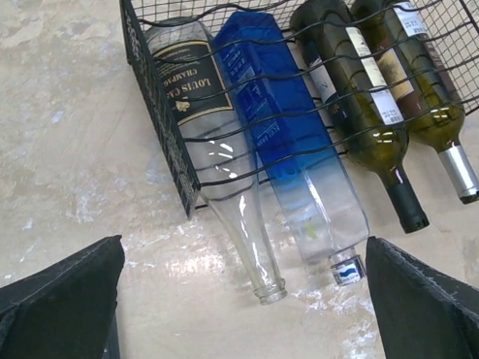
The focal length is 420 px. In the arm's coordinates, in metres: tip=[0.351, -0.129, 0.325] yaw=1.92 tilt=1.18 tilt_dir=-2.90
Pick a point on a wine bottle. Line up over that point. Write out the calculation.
Wine bottle: at (189, 77)
Spot straight below the gripper: (184, 290)
Error right in the picture ≈ -0.013 m
Error up in the picture ≈ 0.195 m
Picture right, in the arm's axes = (cos(yaw), sin(yaw)) = (cos(1.92), sin(1.92)) = (-0.342, 0.940)
Picture up, in the arm's axes = (-sin(yaw), cos(yaw)) = (-0.940, -0.342)
Move = error right * picture right + error up * picture up = -0.013 * (-0.342, 0.940) + 0.195 * (-0.940, -0.342) = (-0.179, -0.079) m
Target = tip + move = (0.351, -0.129) + (-0.179, -0.079) = (0.172, -0.208) m
Distance to move = sqrt((-0.179)^2 + (-0.079)^2) = 0.196 m
Lined up already (within 0.02 m)? 0.196 >= 0.02, so no
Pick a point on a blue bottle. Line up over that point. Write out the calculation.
Blue bottle: at (315, 193)
Spot straight below the gripper: (184, 290)
Error right in the picture ≈ 0.120 m
Error up in the picture ≈ 0.093 m
Picture right, in the arm's axes = (cos(yaw), sin(yaw)) = (cos(1.92), sin(1.92)) = (-0.342, 0.940)
Picture up, in the arm's axes = (-sin(yaw), cos(yaw)) = (-0.940, -0.342)
Move = error right * picture right + error up * picture up = 0.120 * (-0.342, 0.940) + 0.093 * (-0.940, -0.342) = (-0.128, 0.081) m
Target = tip + move = (0.351, -0.129) + (-0.128, 0.081) = (0.223, -0.048) m
Distance to move = sqrt((-0.128)^2 + 0.081^2) = 0.151 m
Lined up already (within 0.02 m)? 0.151 >= 0.02, so no
